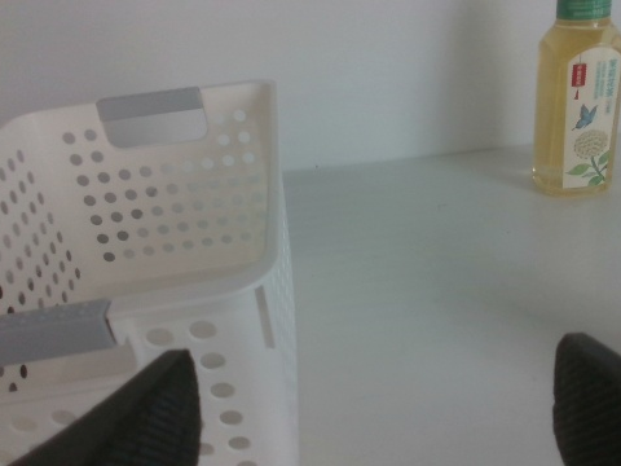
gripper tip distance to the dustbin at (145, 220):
383 millimetres.
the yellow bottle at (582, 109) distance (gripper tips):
399 millimetres.
